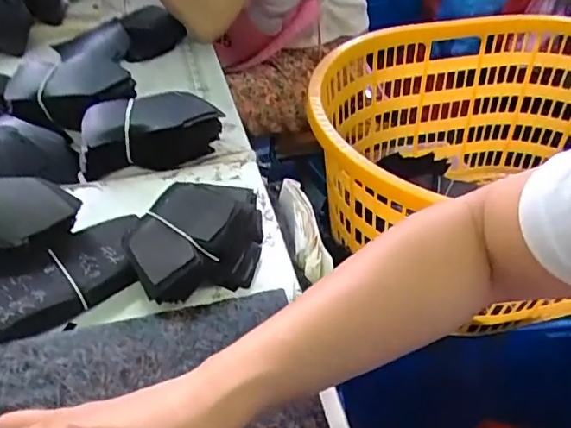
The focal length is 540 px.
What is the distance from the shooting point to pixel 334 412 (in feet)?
1.259

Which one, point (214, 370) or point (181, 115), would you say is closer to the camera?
point (214, 370)

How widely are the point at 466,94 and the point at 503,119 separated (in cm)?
11.7

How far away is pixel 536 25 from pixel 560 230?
2.400 feet

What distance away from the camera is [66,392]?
0.363 meters

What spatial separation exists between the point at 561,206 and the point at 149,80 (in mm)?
640

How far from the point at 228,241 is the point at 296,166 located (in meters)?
1.109

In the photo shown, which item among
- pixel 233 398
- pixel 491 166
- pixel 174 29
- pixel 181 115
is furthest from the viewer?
pixel 491 166

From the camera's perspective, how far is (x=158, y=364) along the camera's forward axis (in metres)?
0.379

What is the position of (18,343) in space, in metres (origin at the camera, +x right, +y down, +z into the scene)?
(-0.194, 0.094, 0.395)

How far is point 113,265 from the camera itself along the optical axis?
45.0 centimetres

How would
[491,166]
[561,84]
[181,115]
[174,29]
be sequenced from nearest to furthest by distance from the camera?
[181,115], [174,29], [561,84], [491,166]

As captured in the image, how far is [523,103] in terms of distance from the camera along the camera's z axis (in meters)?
0.998

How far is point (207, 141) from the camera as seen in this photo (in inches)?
24.01

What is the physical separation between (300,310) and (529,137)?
0.877m

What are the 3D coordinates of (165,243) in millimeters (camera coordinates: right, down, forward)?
(-94, 23, 426)

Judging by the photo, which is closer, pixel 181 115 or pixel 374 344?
pixel 374 344

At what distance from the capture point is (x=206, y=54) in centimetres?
80.0

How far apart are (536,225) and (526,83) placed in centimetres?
77.6

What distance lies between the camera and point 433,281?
34.3 centimetres

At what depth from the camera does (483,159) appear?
1.064 metres

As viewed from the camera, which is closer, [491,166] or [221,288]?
[221,288]

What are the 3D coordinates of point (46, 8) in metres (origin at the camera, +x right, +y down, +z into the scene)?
(-0.370, -0.319, 0.841)
